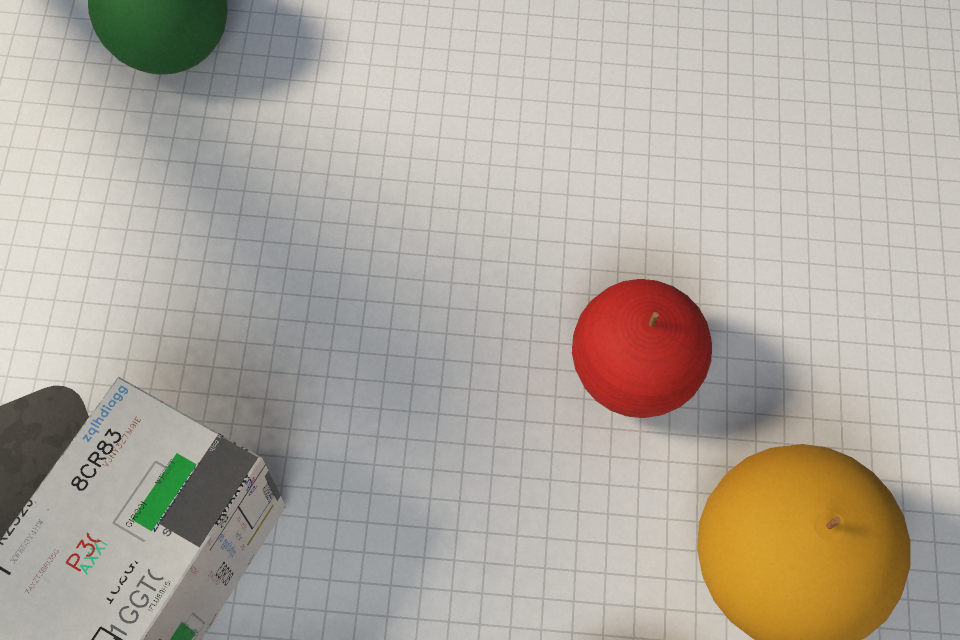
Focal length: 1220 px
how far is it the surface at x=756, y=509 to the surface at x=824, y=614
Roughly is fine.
That's roughly 5 cm.
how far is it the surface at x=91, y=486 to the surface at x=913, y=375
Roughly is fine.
That's roughly 37 cm.
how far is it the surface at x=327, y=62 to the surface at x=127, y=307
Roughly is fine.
That's roughly 16 cm.
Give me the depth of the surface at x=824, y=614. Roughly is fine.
I'd estimate 46 cm.
